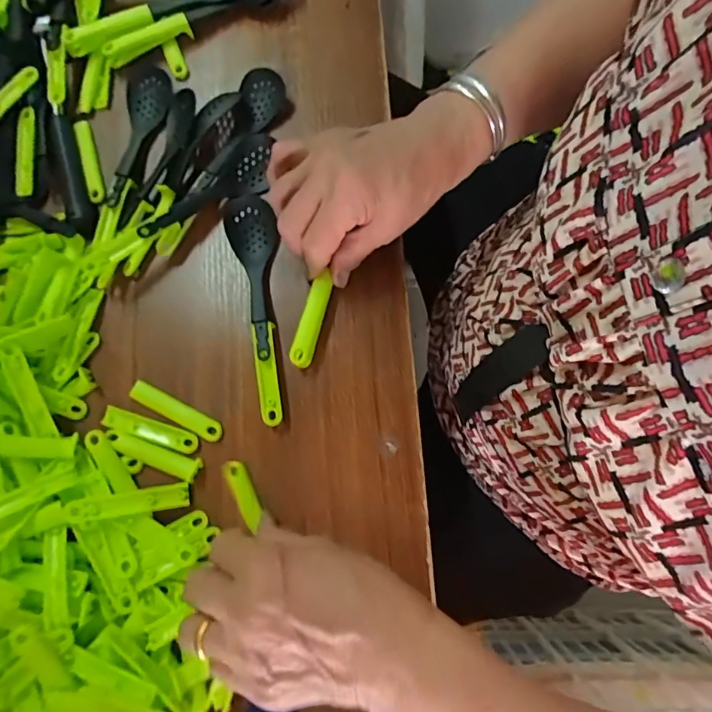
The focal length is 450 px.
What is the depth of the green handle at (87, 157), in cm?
38.3
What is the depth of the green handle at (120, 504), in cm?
30.7
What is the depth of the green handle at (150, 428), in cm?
33.6
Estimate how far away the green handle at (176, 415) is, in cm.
33.6
